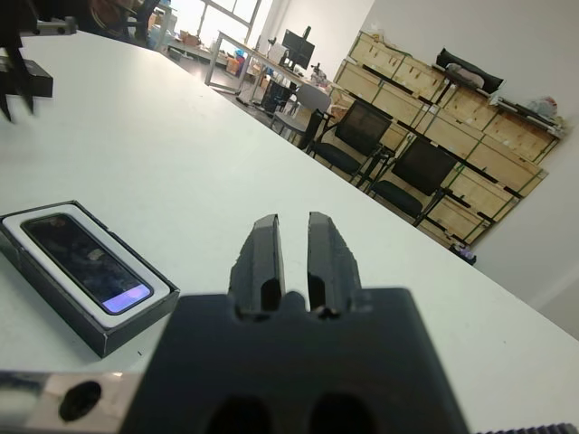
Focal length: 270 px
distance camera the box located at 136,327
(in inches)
About 6.1 in from the camera.
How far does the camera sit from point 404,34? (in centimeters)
About 263.5 cm from the camera.
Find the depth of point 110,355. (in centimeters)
The camera is 14.8 cm from point 110,355.
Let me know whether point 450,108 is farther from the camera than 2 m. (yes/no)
yes
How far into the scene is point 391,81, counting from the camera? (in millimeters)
Roughly 2667 mm from the viewpoint.
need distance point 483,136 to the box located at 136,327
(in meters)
Around 2.773 m.
